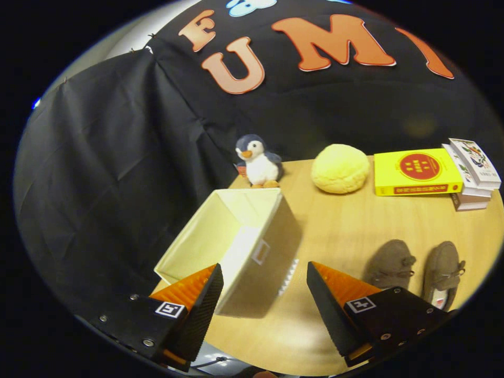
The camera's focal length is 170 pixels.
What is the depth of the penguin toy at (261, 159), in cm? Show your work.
Physical span ≈ 11.3 cm
Opposite edges: (245, 171), (272, 152)
Span in the image = √((272 - 245)² + (171 - 152)²) = 33 px
Distance from the camera = focal length × physical span / span in the image = 170 × 11.3 / 33 = 58.2 cm
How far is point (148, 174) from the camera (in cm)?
71.6
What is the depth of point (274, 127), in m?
0.71
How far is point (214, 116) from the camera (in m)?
0.81
